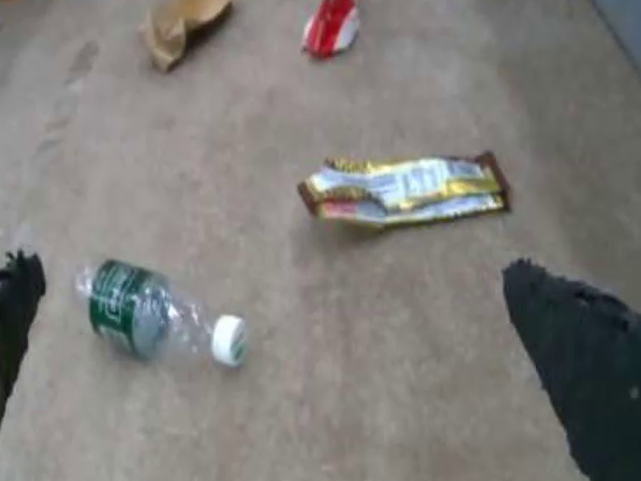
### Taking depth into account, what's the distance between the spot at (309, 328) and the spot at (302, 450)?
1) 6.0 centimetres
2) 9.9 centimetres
2

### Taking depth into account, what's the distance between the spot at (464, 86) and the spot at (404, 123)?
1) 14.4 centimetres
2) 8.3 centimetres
2

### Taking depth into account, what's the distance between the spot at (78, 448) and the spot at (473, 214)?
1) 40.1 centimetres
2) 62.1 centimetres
1

